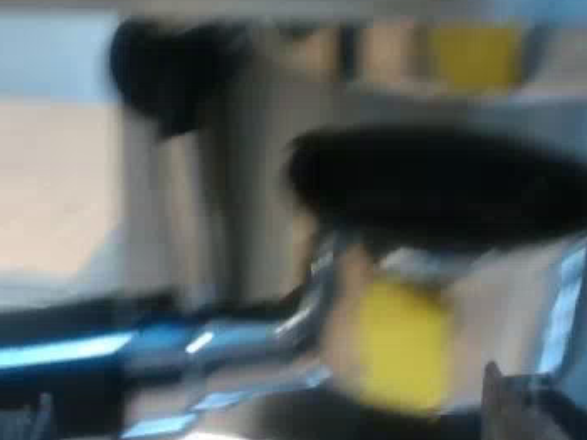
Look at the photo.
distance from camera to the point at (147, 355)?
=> 7.1 inches.
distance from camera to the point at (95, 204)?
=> 22.3 inches.
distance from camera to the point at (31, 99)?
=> 27.8 inches.
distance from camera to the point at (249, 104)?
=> 10.1 inches.
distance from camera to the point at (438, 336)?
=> 6.7 inches.
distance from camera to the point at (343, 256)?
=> 6.9 inches.
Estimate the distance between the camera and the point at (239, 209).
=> 10.7 inches.
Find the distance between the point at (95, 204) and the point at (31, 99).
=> 6.8 inches.
